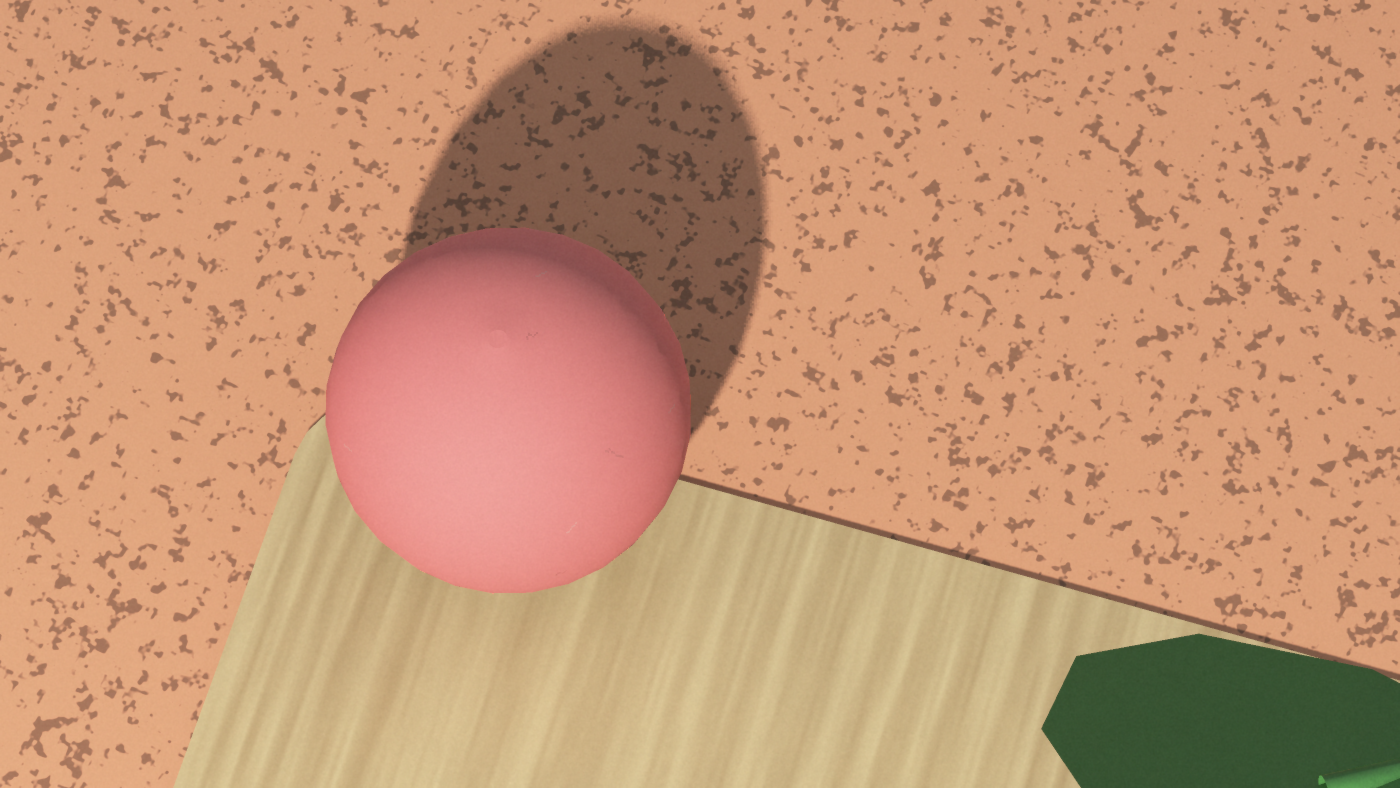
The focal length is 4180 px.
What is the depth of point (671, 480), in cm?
64.3
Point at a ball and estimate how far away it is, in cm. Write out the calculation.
Pixel: (508, 410)
Endpoints: (326, 410), (690, 410)
Apparent size = 690 − 326 = 364 px
True size ≈ 5.6 cm
Distance = focal length × true size / apparent size = 4180 × 5.6 / 364 = 64.3 cm
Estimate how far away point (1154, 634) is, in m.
0.664
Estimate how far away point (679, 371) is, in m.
0.641
